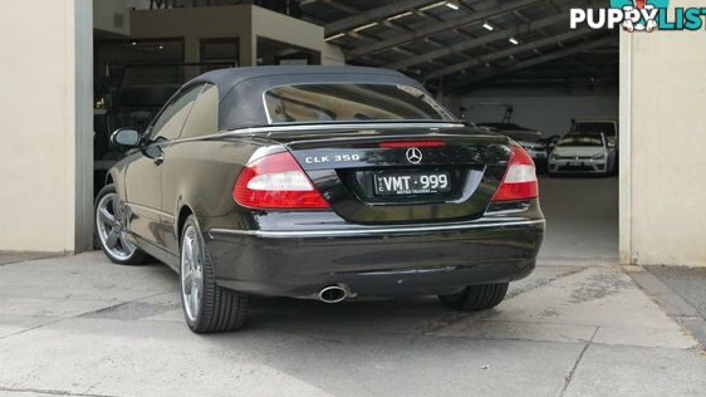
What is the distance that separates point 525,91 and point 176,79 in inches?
1428

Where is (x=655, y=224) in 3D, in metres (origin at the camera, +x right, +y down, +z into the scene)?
(2.55, 0.22, 6.98)

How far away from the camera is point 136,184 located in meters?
6.15

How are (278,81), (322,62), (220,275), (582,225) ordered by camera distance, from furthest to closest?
(322,62) > (582,225) > (278,81) > (220,275)

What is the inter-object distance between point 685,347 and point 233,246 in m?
2.50

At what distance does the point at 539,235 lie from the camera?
4.41 m

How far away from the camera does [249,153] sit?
13.5ft

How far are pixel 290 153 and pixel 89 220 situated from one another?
4903 mm

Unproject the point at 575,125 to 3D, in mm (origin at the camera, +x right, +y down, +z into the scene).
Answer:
(6771, -2234, 25031)

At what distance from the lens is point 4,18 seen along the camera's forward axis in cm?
806

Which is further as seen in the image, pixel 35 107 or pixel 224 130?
pixel 35 107

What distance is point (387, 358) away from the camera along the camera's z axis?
14.2ft

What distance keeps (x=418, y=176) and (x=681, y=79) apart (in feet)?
12.3

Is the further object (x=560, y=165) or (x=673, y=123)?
(x=560, y=165)

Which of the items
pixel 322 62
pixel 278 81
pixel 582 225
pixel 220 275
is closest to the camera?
pixel 220 275

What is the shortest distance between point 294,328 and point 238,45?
1457 cm

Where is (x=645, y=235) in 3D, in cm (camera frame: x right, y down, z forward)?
(247, 31, 700)

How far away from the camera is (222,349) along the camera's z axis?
4486mm

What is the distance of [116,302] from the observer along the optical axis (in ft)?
18.9

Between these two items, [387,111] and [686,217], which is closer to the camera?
[387,111]

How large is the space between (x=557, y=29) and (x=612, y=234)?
28.5m

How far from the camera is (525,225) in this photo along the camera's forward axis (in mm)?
4321

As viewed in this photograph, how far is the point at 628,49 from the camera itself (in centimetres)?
698
